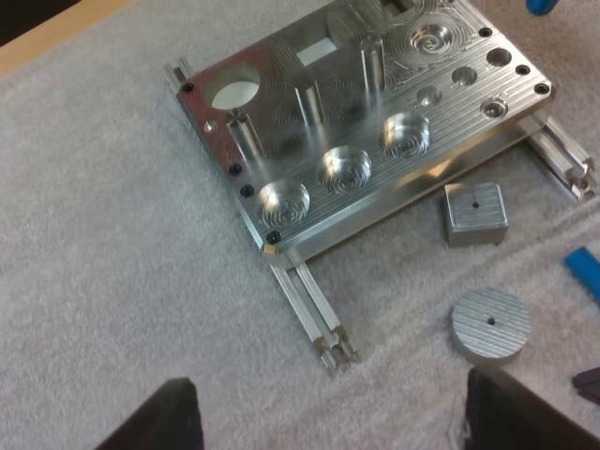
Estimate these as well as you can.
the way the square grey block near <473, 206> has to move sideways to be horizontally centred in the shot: left.
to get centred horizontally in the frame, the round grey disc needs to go left.
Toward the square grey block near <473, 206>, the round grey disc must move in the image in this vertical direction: up.
